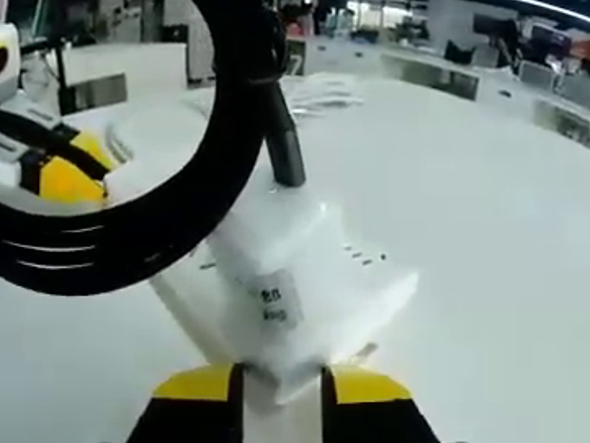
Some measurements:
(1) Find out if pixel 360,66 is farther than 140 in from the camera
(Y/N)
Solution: N
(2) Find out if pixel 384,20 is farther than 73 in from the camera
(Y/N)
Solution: Y
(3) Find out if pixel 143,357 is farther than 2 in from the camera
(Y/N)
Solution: Y
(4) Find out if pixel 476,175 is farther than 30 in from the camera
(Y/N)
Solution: N
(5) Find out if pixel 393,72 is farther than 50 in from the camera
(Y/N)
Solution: Y
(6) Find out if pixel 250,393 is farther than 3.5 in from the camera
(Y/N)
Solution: Y
